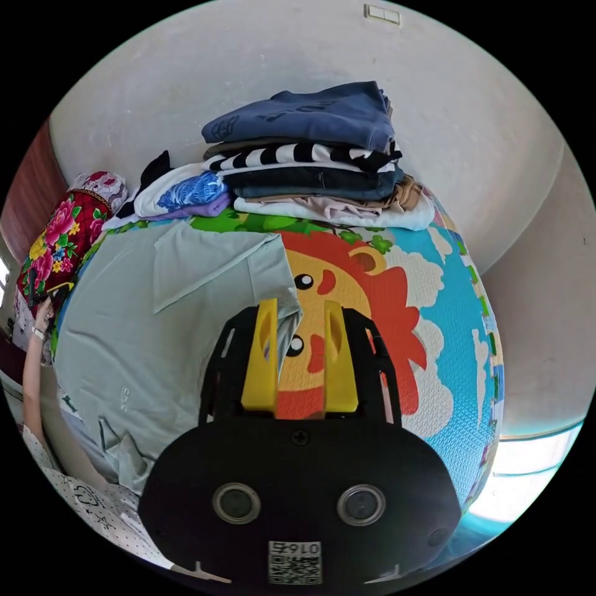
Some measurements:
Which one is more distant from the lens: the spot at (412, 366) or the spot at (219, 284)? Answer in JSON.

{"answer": "spot at (219, 284)"}

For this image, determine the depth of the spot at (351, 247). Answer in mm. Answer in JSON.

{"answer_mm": 389}

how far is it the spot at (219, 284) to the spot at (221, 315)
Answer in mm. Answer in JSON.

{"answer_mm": 75}

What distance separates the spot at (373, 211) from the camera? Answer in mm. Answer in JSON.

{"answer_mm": 382}

